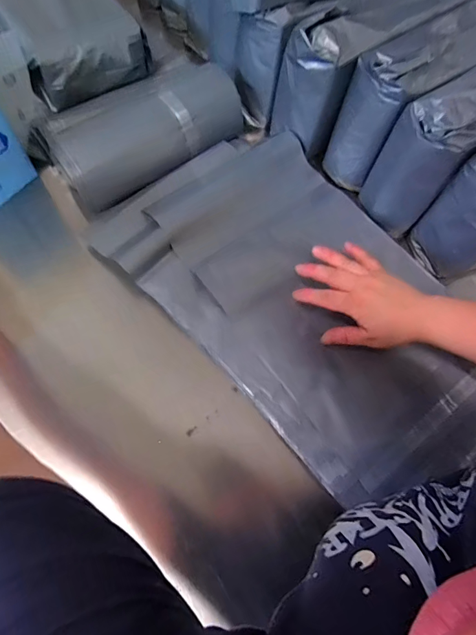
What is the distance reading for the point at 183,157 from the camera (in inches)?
21.65

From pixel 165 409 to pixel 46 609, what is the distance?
0.906 ft

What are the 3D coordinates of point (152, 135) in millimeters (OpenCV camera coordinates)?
(-121, -259, 531)

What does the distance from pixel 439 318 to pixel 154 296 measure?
32.5cm

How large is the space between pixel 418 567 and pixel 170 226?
0.432 meters

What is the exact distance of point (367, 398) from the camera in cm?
44.6

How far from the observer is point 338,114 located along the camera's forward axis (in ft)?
1.760

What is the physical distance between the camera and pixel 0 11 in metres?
0.554

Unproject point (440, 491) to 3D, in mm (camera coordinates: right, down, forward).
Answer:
(160, 137, 294)

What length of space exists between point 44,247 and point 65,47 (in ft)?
0.957

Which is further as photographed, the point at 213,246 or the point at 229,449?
the point at 213,246

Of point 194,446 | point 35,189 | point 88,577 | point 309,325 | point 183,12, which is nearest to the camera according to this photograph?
point 88,577

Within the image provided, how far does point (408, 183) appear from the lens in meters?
0.477

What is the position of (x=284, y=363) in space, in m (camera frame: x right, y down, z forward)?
(0.057, 0.056, 0.456)

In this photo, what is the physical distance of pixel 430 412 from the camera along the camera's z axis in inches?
17.84

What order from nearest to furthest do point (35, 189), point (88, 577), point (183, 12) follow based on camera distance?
1. point (88, 577)
2. point (35, 189)
3. point (183, 12)

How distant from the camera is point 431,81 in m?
0.447

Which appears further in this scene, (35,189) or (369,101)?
(35,189)

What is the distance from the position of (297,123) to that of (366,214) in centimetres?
16.9

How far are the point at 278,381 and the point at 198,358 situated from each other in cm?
10.1

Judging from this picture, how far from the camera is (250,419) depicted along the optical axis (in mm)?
444

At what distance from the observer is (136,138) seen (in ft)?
1.731
